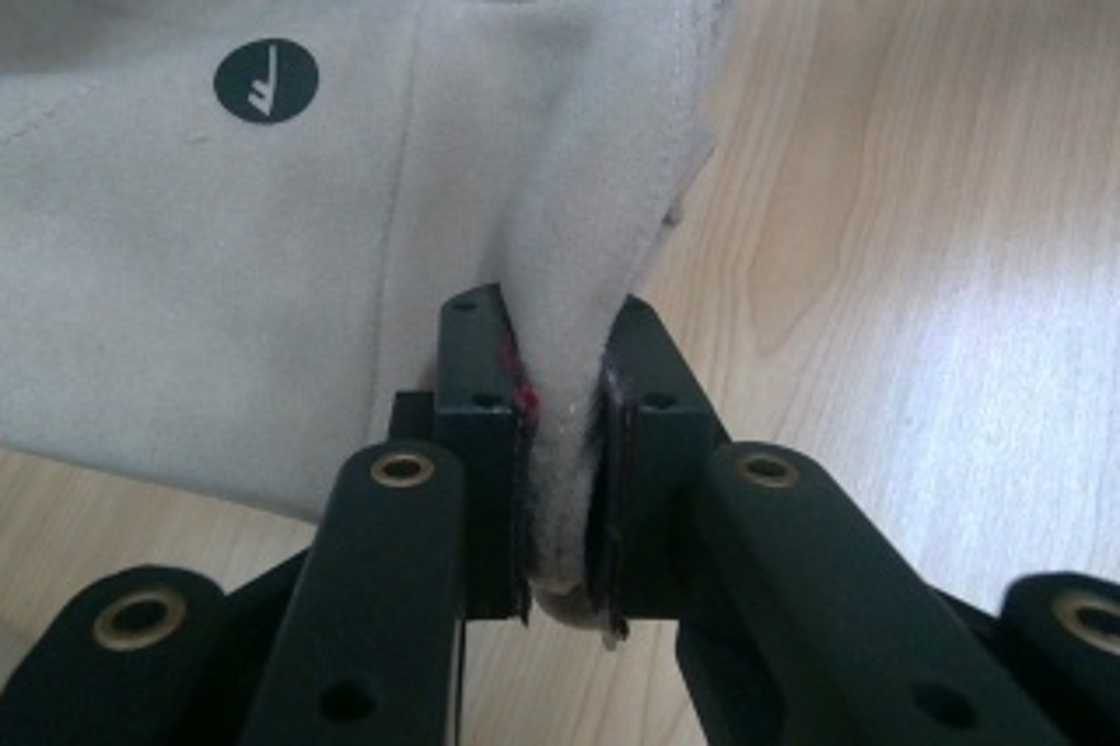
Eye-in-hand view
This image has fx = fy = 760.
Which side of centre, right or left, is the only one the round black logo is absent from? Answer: right
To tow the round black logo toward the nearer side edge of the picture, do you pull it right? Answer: no
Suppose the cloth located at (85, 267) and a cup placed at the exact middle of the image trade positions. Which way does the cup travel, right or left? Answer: left
